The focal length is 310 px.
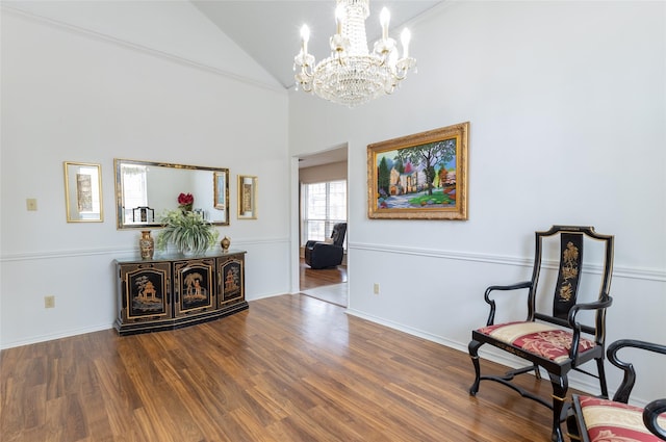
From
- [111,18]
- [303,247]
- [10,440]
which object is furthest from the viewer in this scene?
[303,247]

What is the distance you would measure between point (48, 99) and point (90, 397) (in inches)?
113

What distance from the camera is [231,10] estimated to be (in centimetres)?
384

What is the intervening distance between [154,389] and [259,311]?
185 centimetres

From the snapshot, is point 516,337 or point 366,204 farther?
point 366,204

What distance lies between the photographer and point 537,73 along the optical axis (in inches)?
94.2

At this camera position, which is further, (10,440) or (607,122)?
(607,122)

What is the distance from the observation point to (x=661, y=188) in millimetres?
1902

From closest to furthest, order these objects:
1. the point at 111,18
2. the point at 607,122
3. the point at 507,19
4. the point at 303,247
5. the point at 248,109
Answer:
the point at 607,122
the point at 507,19
the point at 111,18
the point at 248,109
the point at 303,247

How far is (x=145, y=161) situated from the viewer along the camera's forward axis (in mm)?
3686

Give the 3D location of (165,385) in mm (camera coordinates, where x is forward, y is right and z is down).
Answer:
(2291, -1221, 1202)

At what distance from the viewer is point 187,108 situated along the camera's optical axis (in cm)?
401

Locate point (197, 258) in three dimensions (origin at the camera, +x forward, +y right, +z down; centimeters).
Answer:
(359, -156, 43)

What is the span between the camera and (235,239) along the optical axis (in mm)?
4457

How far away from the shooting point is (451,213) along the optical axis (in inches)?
115

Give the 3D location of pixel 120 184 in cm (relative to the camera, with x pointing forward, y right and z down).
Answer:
(352, -239, -41)

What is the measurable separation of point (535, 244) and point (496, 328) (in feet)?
2.46

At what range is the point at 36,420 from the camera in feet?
6.26

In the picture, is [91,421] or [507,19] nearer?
[91,421]

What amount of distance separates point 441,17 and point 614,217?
89.4 inches

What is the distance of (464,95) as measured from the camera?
2.82m

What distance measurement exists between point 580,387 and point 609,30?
8.02ft

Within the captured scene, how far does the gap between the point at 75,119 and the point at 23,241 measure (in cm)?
132
